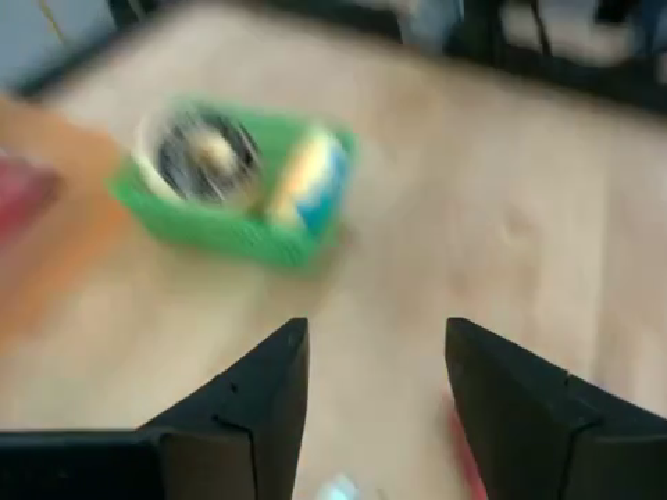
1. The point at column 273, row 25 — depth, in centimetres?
Looks like 56.0 cm.
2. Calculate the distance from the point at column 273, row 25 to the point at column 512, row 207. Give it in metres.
Close to 0.374 m.
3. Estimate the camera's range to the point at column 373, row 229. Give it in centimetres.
Depth: 36.7 cm.
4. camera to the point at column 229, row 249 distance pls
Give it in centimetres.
I'd say 32.5 cm.
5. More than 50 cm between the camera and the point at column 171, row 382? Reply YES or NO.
NO.
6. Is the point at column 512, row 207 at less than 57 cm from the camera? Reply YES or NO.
YES.
